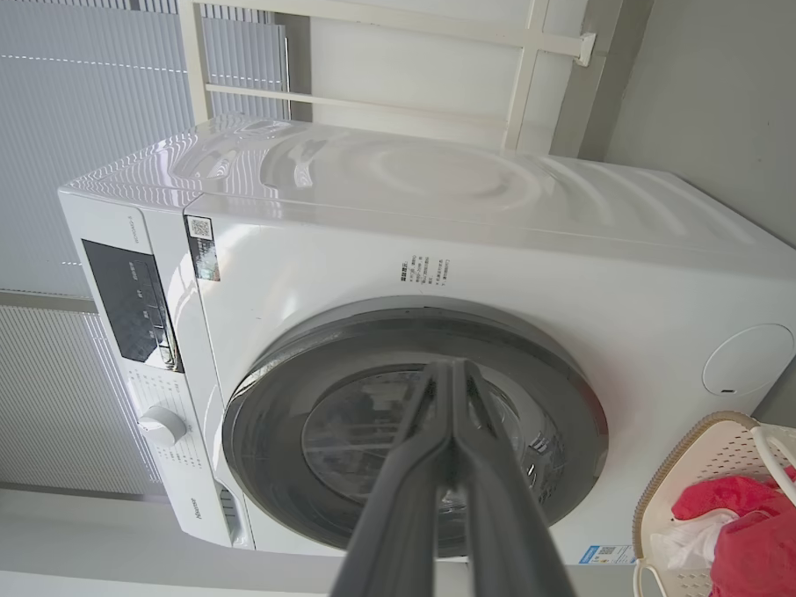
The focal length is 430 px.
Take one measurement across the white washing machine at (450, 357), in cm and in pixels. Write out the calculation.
True size ≈ 79.2 cm
Opposite edges: (100, 314), (763, 397)
Apparent size = √((763 − 100)² + (397 − 314)²) = 668 px
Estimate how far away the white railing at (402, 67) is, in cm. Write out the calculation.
True size ≈ 85.8 cm
Opposite edges: (186, 67), (533, 67)
Apparent size = 533 − 186 = 347 px
Distance = focal length × true size / apparent size = 430 × 85.8 / 347 = 106.3 cm
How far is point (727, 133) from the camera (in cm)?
70.6
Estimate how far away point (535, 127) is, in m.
1.273
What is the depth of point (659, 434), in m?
0.560
